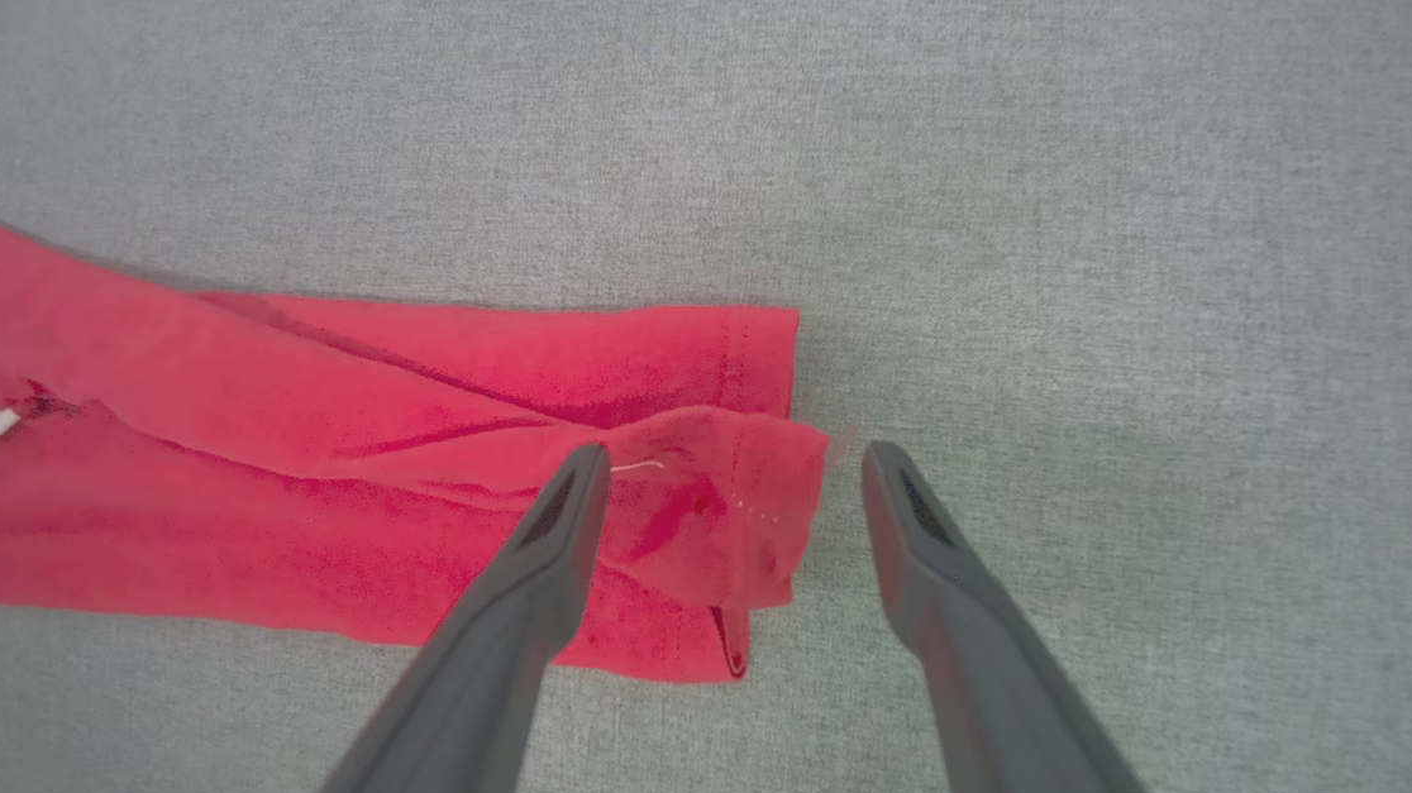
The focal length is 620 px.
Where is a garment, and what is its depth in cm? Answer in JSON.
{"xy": [273, 463], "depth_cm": 17.7}
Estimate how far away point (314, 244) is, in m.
0.21
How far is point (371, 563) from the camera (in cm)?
17.6
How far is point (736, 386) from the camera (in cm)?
15.8
